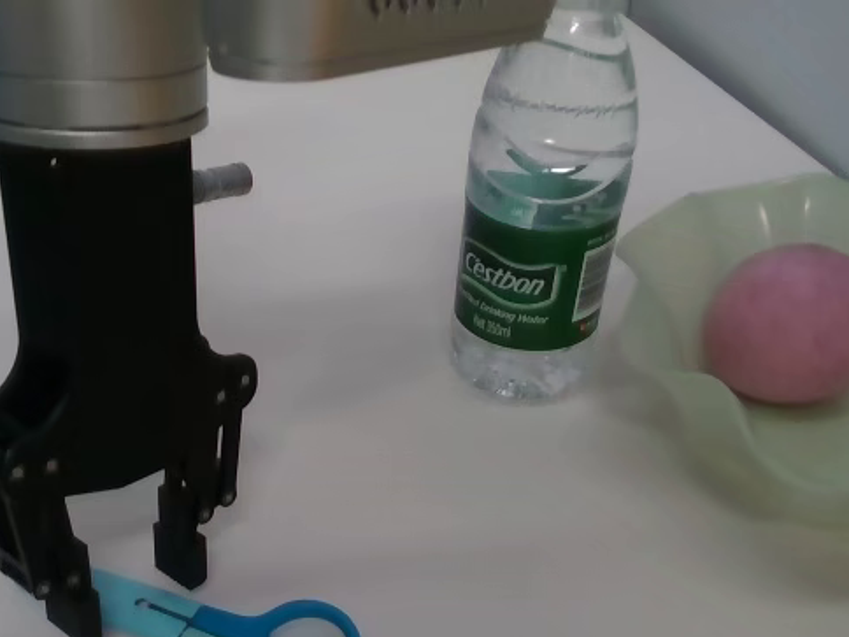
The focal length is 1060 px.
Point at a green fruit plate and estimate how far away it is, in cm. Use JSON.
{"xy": [727, 441], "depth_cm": 37.8}
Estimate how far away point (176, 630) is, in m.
0.343
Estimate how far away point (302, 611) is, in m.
0.353
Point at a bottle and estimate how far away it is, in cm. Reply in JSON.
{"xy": [542, 230], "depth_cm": 39.2}
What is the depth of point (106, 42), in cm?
23.9
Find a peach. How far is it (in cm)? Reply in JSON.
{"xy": [791, 323], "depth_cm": 41.1}
